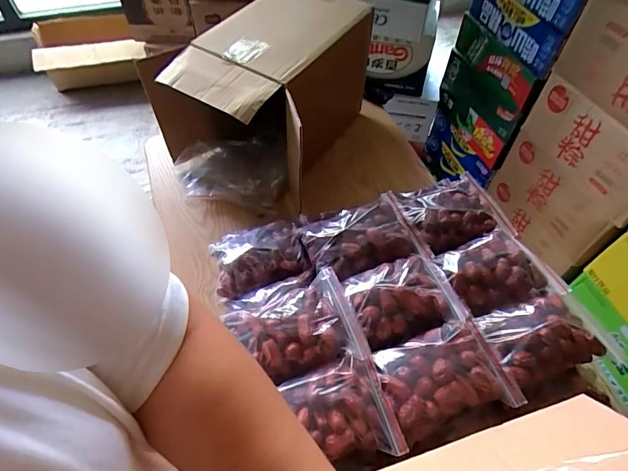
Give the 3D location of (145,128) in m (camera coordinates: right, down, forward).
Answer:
(-0.850, -0.537, 1.999)

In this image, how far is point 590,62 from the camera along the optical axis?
1029 millimetres

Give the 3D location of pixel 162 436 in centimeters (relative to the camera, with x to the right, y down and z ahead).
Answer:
(-10.0, 13.3, 26.3)

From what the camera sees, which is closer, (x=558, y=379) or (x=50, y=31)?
(x=558, y=379)

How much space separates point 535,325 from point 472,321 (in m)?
0.08

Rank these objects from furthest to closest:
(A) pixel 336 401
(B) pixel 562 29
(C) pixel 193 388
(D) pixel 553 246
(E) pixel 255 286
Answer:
1. (D) pixel 553 246
2. (B) pixel 562 29
3. (E) pixel 255 286
4. (A) pixel 336 401
5. (C) pixel 193 388

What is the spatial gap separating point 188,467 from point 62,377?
0.389 ft

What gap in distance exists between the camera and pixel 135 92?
196.0cm

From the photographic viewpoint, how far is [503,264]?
560 mm

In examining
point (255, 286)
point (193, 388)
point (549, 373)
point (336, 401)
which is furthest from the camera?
point (255, 286)

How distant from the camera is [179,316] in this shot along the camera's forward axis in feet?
0.87

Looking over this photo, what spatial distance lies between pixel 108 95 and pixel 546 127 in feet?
6.75

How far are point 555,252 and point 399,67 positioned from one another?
86.7 cm

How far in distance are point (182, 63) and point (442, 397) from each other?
0.63 metres

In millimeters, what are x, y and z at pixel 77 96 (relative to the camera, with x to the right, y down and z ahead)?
(-1312, -768, 2199)

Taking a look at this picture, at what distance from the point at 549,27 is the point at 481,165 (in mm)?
500

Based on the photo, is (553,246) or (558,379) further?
(553,246)

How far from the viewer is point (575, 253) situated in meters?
1.19

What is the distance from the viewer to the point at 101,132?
2.03 m

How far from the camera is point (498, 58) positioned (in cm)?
133.7

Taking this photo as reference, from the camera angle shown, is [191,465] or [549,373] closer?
[191,465]

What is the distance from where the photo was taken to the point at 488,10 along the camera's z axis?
1.35 m

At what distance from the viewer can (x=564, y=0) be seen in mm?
1085
